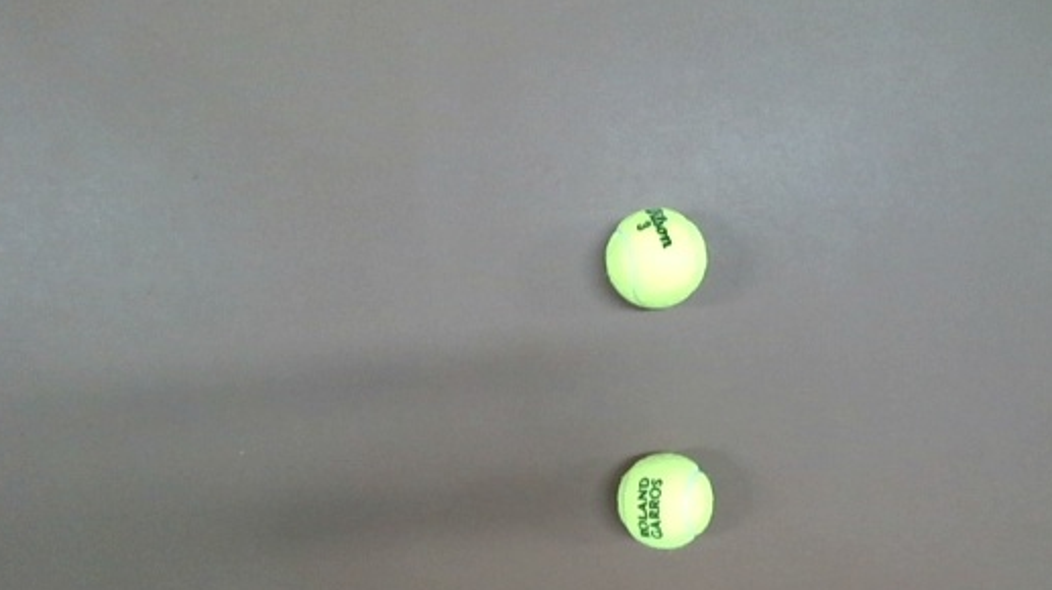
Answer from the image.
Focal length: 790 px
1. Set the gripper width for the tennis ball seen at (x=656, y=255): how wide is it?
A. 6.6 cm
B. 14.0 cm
A. 6.6 cm
